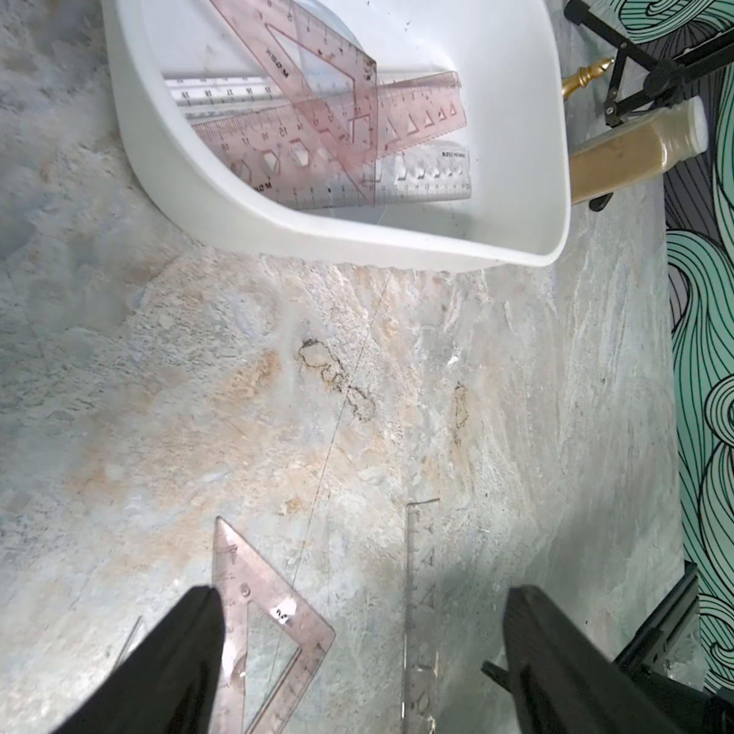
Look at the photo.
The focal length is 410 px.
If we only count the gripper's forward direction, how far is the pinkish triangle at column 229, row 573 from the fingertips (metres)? approx. 0.056 metres
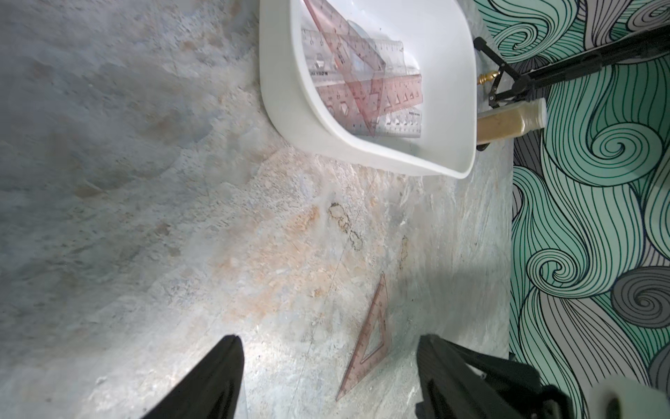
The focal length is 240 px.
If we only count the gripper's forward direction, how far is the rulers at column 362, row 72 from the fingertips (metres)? approx. 0.202 metres
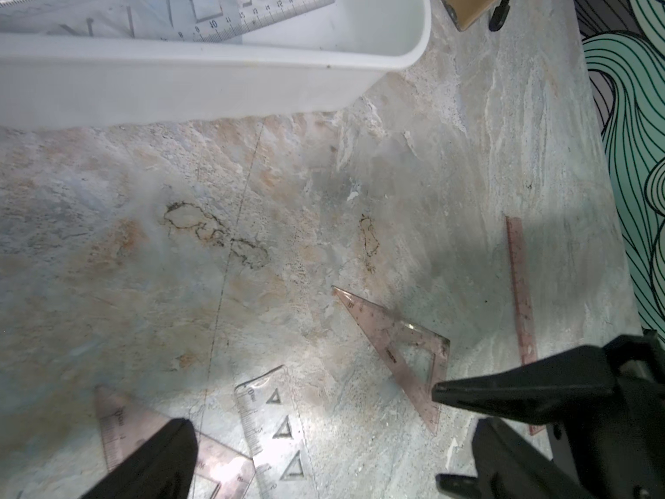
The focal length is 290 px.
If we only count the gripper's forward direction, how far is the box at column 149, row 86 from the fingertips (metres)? approx. 0.068 metres
